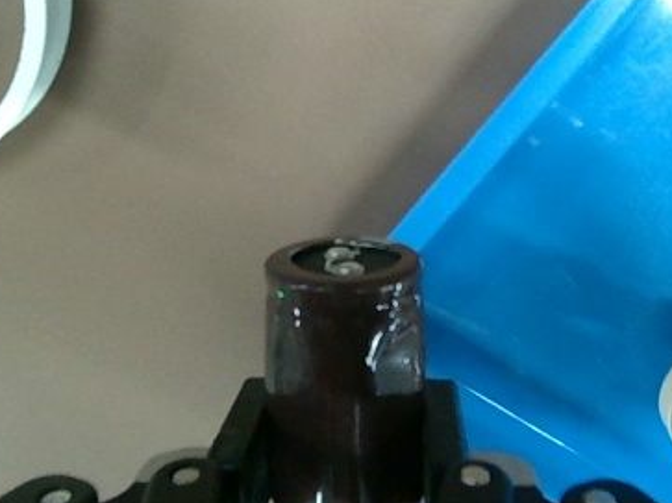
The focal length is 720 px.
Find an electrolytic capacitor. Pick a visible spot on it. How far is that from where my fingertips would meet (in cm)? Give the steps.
Where the fingertips would meet: pixel (347, 445), depth ≈ 16.4 cm
Electrolytic capacitor: pixel (341, 409), depth ≈ 12.5 cm
Forward = object depth - fingertip depth = 12.5 - 16.4 = -3.9 cm
Right of the fingertips ≈ 0.1 cm
Down from the fingertips ≈ -2.1 cm
Straight-line distance = sqrt(forward^2 + right^2 + down^2) = sqrt((-3.9)^2 + 0.1^2 + (-2.1)^2) = 4.4 cm
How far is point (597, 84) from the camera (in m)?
0.286
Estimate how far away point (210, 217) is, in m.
0.312
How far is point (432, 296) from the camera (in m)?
0.327
